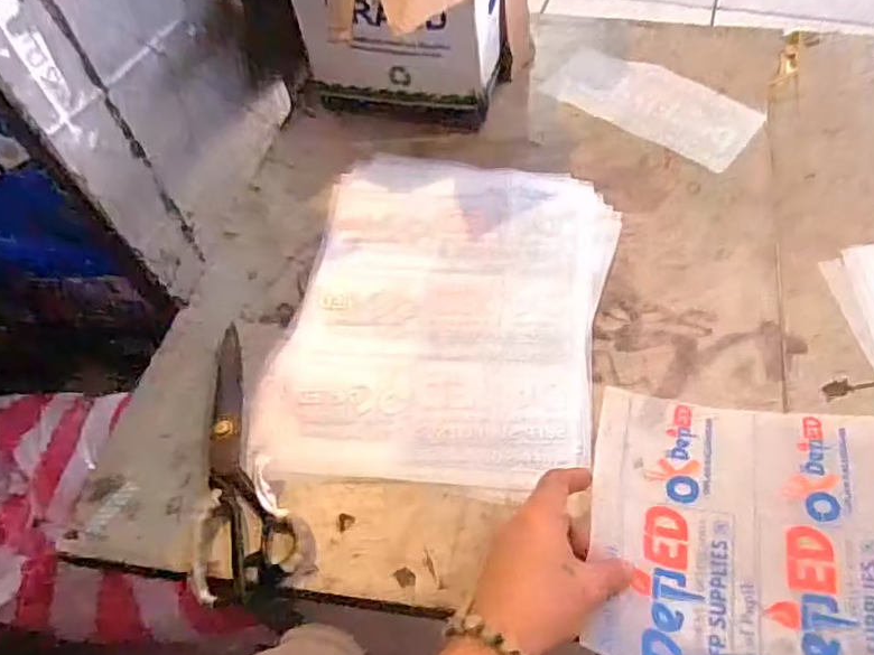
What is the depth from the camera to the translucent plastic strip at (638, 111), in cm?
74.4
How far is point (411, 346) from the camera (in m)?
0.573
